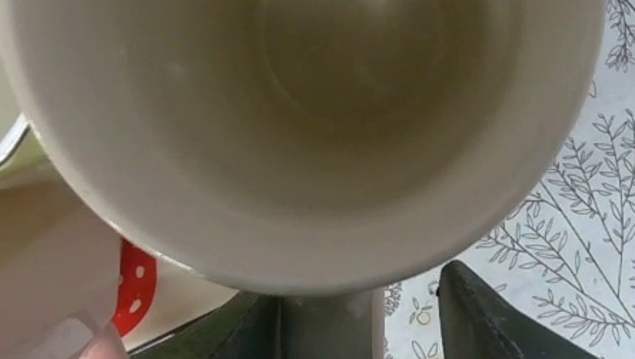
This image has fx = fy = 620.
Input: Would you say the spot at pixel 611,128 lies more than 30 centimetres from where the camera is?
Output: no
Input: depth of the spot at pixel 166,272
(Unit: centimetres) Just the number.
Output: 25.1
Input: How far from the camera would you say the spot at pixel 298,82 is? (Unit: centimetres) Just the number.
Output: 15.3
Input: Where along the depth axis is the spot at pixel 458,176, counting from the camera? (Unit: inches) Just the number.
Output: 4.0
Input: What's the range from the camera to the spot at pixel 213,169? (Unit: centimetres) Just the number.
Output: 11.1
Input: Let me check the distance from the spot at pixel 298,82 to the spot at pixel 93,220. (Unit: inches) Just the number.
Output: 4.2
